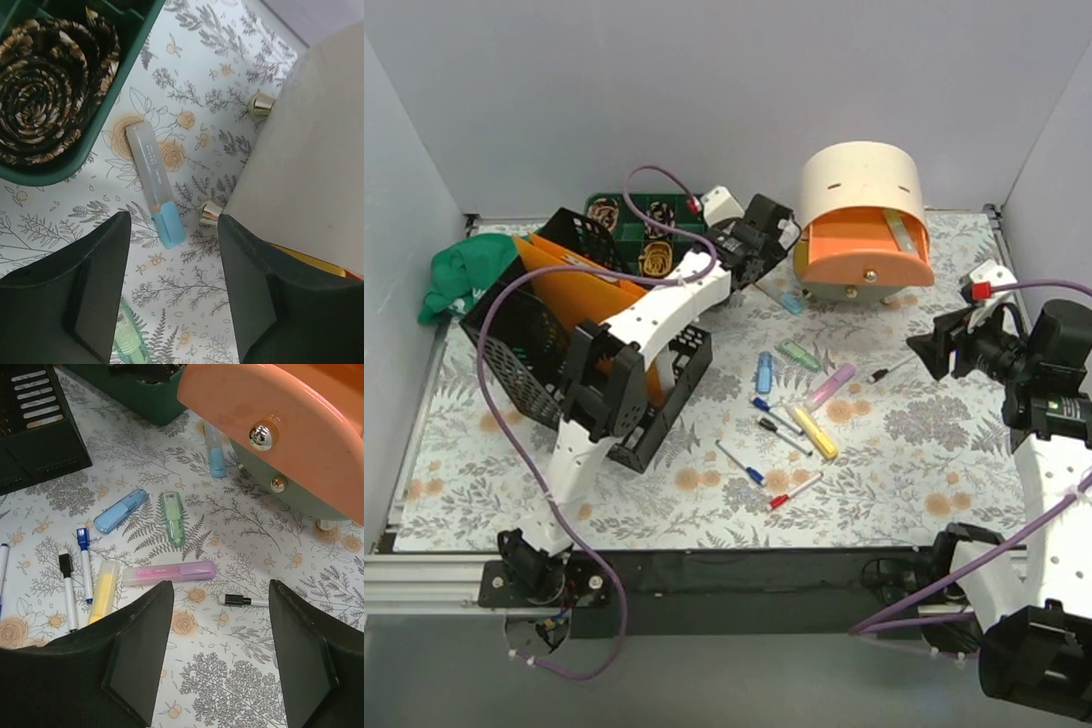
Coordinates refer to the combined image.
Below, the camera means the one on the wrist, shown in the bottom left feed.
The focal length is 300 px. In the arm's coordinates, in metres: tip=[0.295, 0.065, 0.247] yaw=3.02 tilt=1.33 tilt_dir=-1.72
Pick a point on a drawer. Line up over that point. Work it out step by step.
Drawer: at (314, 439)
Spot straight below the gripper: (208, 649)
Gap right in the image: about 0.067 m
Gap up in the image: about 0.115 m
Image right, in the arm's axes = (cos(yaw), sin(yaw)) = (cos(3.02), sin(3.02)) = (-0.993, 0.121)
Image up, in the arm's axes = (-sin(yaw), cos(yaw)) = (-0.121, -0.993)
Move = gap right * image right + gap up * image up = 0.067 * (-0.993, 0.121) + 0.115 * (-0.121, -0.993) = (-0.080, -0.106) m
New position = tip + move = (0.295, 0.065) + (-0.080, -0.106) = (0.215, -0.041) m
Distance to move = sqrt((-0.080)^2 + (-0.106)^2) = 0.133 m
Lined up already (within 0.02 m)? 0.133 >= 0.02, so no
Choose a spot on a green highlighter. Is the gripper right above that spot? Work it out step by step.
Green highlighter: at (173, 519)
Spot straight below the gripper: (208, 649)
Gap right in the image: about -0.054 m
Gap up in the image: about 0.169 m
Image right, in the arm's axes = (cos(yaw), sin(yaw)) = (cos(3.02), sin(3.02)) = (-0.993, 0.121)
Image up, in the arm's axes = (-sin(yaw), cos(yaw)) = (-0.121, -0.993)
Move = gap right * image right + gap up * image up = -0.054 * (-0.993, 0.121) + 0.169 * (-0.121, -0.993) = (0.033, -0.174) m
New position = tip + move = (0.295, 0.065) + (0.033, -0.174) = (0.328, -0.109) m
Distance to move = sqrt(0.033^2 + (-0.174)^2) = 0.177 m
Lined up (within 0.02 m)? 0.177 >= 0.02, so no
